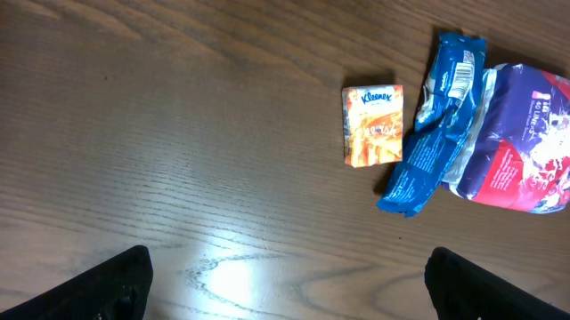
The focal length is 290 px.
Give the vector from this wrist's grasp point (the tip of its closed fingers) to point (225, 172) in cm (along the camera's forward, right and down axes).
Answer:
(18.5, -5.9, -2.3)

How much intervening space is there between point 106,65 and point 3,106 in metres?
0.09

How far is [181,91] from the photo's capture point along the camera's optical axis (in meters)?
0.26

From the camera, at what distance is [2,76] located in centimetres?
22.9

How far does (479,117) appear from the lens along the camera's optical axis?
274 millimetres

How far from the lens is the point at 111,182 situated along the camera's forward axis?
0.26m

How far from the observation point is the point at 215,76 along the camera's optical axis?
259 millimetres

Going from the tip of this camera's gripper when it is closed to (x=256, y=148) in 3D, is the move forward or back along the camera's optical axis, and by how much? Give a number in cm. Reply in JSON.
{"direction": "forward", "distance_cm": 18.5}

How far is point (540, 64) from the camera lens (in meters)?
0.32

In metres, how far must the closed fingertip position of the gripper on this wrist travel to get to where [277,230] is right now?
0.21

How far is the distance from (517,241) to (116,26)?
20.08 inches

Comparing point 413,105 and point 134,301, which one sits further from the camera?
point 413,105

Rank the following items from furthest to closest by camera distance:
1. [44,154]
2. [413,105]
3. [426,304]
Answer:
[426,304] > [413,105] > [44,154]

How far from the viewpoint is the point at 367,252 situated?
33.1 centimetres

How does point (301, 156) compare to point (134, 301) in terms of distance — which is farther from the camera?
point (301, 156)

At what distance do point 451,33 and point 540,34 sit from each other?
0.413ft

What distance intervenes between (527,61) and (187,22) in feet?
1.18

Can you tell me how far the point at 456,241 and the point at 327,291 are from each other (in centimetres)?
17.1

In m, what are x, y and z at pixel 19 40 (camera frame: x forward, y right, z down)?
(0.226, -0.211, -0.095)

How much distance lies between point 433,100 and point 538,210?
0.16 meters

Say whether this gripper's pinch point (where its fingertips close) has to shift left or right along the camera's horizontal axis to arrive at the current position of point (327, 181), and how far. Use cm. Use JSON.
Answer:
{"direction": "right", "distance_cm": 4.2}

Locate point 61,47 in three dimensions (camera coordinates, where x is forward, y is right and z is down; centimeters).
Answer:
(23.2, -18.3, -9.2)

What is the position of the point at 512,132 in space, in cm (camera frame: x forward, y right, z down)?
(26.1, 20.5, -2.6)

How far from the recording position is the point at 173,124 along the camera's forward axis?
0.26 metres

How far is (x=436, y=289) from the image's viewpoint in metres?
0.09

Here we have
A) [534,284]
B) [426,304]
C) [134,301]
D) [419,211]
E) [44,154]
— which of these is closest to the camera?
[134,301]

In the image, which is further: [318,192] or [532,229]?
[532,229]
